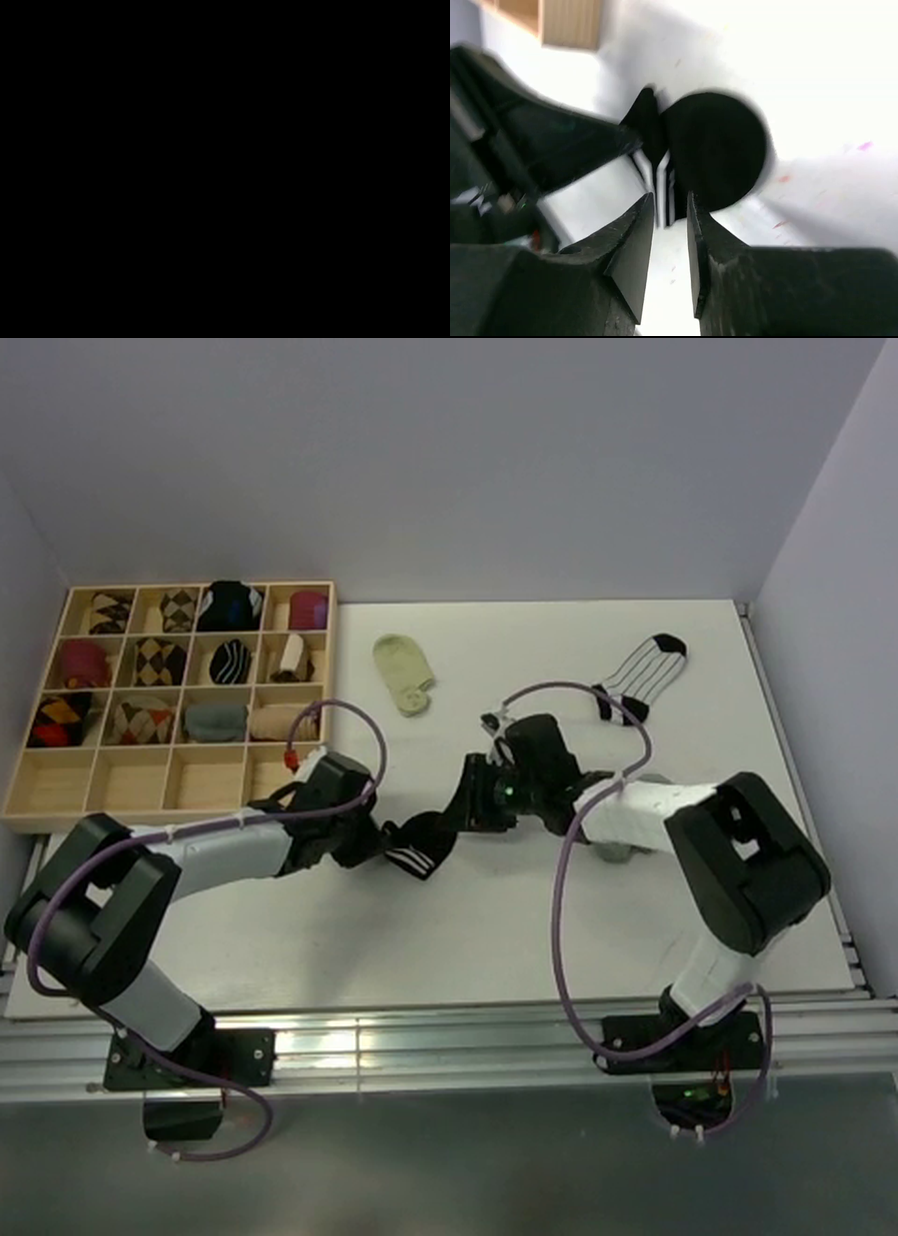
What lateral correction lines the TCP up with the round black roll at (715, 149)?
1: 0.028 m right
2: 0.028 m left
1

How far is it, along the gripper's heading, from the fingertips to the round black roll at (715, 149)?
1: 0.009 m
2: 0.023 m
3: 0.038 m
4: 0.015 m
3

